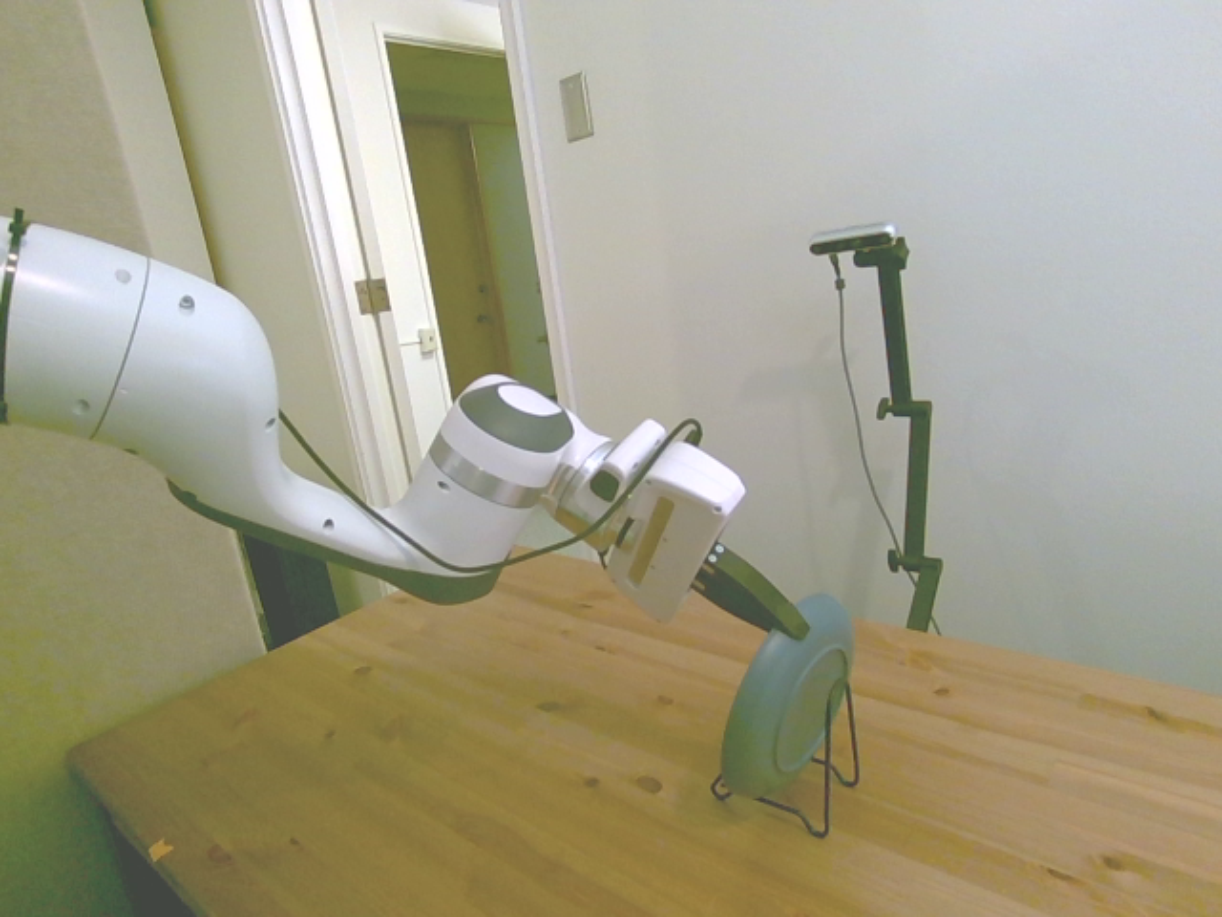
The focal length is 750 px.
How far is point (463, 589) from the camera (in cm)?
57.8
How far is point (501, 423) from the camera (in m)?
0.541
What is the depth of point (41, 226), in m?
0.388
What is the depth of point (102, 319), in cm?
37.9
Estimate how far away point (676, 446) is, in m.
0.579
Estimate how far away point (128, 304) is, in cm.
38.8
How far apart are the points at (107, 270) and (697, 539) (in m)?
0.416
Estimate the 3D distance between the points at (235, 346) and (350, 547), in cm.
17.0
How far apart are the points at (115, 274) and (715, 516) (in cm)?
40.1
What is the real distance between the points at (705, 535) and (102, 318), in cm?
40.8
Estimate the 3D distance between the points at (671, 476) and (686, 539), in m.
0.065
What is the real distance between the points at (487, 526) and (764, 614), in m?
0.233
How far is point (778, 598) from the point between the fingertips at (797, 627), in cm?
2.8
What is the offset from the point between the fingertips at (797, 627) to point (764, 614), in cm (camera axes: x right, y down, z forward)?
-2.7, -1.2, -0.4
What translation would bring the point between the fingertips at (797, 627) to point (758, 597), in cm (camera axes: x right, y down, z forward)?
-3.2, -2.6, -0.6
